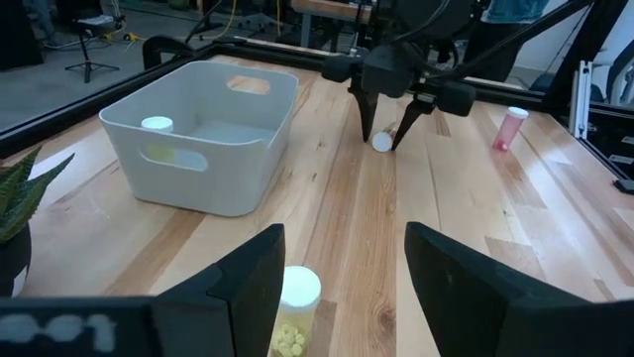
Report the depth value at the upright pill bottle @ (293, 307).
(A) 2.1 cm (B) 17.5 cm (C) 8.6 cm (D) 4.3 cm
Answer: (B) 17.5 cm
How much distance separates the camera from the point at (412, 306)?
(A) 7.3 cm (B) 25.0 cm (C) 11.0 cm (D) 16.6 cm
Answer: (B) 25.0 cm
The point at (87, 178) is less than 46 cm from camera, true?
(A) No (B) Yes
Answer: (B) Yes
